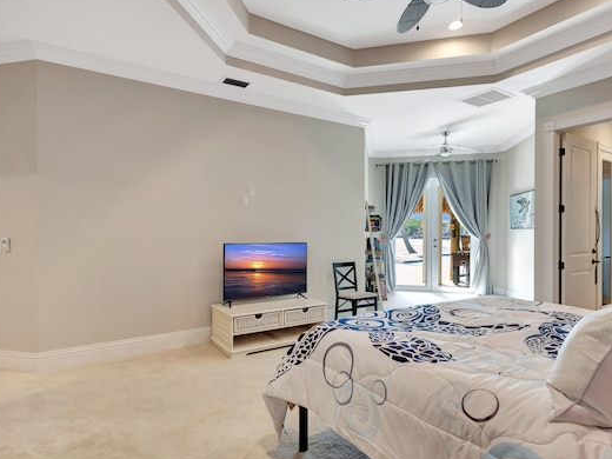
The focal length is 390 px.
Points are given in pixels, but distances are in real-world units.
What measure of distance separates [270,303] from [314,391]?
232 centimetres

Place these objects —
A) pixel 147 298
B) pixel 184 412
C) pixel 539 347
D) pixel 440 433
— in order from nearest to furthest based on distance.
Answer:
1. pixel 440 433
2. pixel 539 347
3. pixel 184 412
4. pixel 147 298

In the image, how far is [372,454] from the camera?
1485 mm

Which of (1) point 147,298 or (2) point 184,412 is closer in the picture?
(2) point 184,412

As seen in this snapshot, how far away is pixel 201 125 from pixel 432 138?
3.83m

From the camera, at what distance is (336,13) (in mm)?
3315

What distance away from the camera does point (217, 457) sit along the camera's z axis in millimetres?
1989

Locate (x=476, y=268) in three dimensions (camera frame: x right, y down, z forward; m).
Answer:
(3.11, 0.72, 7.09)

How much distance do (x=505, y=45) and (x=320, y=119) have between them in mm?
2093

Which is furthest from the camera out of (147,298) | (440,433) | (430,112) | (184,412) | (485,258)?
(485,258)

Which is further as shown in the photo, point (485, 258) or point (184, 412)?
point (485, 258)

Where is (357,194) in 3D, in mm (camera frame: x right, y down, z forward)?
(683, -464, 5179)

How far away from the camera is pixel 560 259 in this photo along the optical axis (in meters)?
4.02

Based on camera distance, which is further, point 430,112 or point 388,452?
point 430,112

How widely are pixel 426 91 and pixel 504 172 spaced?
3.51m

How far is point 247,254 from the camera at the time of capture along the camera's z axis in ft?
13.1

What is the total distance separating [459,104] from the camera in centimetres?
458

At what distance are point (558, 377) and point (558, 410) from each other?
0.32ft

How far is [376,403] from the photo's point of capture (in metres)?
1.51

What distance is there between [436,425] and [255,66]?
11.2 ft

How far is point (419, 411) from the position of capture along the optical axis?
134 centimetres

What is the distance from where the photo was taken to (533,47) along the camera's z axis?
11.7 ft

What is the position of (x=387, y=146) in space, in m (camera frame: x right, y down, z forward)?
(1.44, -1.46, 6.85)
